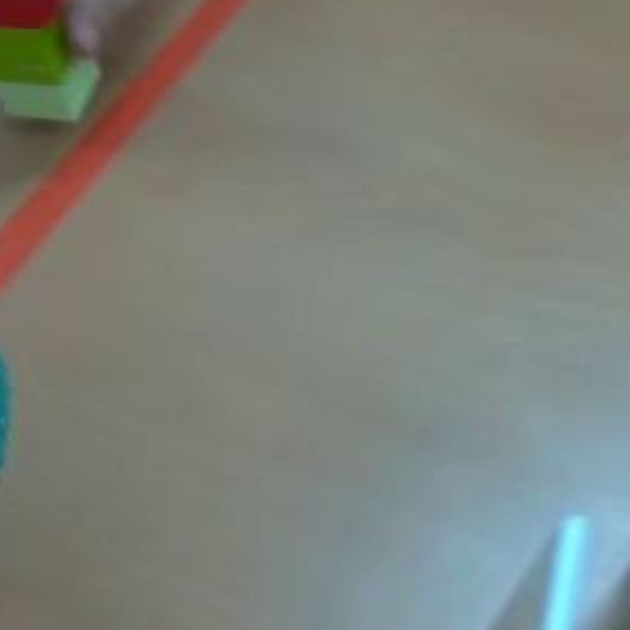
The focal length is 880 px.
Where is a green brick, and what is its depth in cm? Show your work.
Pixel: (63, 99)
Endpoints: (5, 108), (94, 85)
Size in the image = sqrt((94 - 5)^2 + (108 - 85)^2) = 92 px
True size: about 4.1 cm
Depth = focal length * true size / size in the image = 880 * 4.1 / 92 = 39.2 cm
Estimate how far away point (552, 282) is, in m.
0.41
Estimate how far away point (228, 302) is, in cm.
37.1
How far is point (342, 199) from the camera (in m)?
0.42
